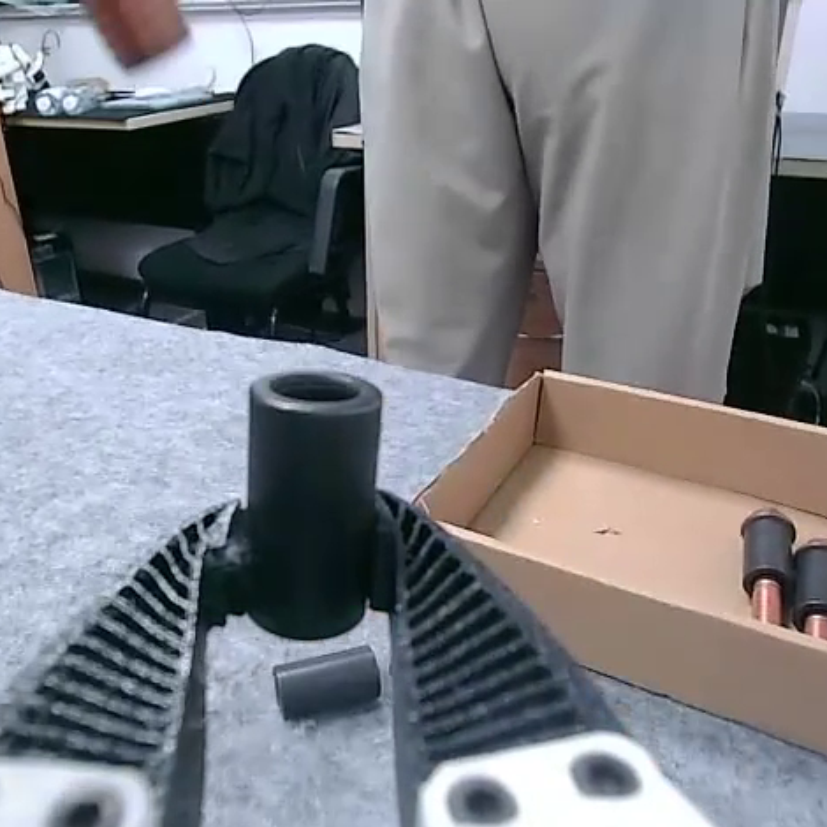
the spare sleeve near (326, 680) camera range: 26 cm
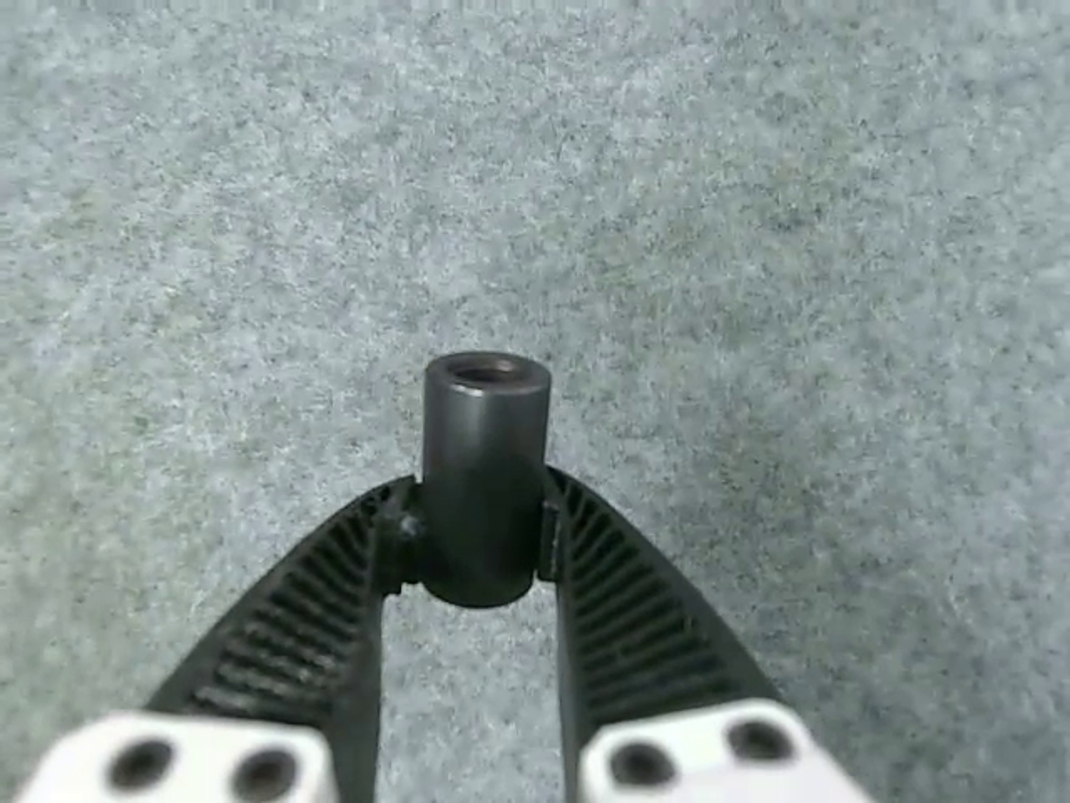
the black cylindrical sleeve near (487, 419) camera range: 11 cm
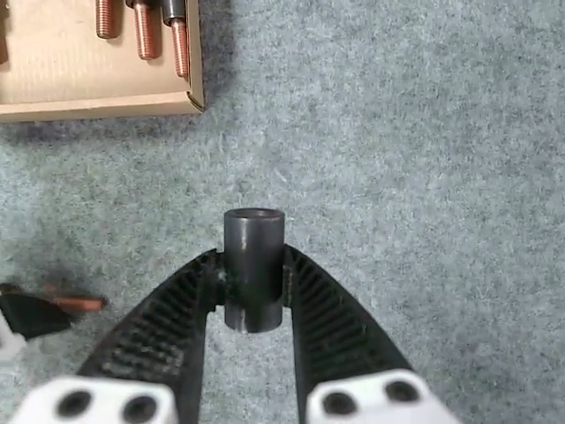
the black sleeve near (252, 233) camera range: 12 cm
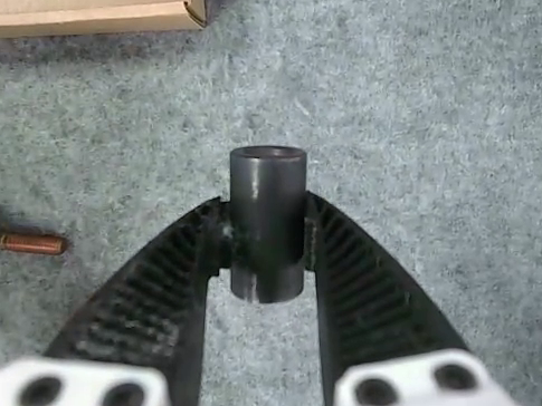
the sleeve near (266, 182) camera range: 12 cm
